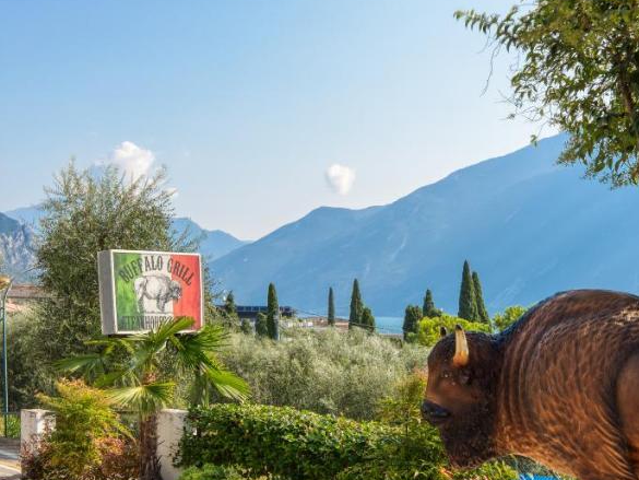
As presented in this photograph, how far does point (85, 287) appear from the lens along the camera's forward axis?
23616 mm

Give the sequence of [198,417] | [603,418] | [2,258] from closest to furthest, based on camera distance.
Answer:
1. [603,418]
2. [198,417]
3. [2,258]

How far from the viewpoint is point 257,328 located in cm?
5375

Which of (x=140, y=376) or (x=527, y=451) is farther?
(x=140, y=376)

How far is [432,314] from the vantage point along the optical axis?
5853cm

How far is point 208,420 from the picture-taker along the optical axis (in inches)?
480

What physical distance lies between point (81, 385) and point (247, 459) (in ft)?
10.4

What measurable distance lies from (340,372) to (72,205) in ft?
36.7

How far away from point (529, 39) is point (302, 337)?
28.1 metres

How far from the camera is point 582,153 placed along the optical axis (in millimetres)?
9068

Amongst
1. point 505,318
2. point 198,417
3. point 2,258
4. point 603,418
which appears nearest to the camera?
point 603,418

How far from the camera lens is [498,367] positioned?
24.7 ft

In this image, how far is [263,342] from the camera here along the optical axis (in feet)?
115

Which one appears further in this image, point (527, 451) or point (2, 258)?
point (2, 258)

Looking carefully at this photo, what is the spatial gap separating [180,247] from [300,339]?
10.9 m

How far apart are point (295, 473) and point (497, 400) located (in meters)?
4.31

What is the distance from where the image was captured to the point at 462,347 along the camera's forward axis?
7.43 meters

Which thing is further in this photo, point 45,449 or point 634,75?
point 45,449

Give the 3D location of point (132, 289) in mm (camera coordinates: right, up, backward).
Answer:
(-2839, -752, -13620)

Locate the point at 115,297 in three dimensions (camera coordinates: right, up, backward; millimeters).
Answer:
(-3057, -870, -13395)

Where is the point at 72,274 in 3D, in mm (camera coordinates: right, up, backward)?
(-6511, -930, -23581)

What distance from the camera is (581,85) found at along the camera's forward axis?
8.73 metres

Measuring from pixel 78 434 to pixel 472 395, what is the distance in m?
7.48
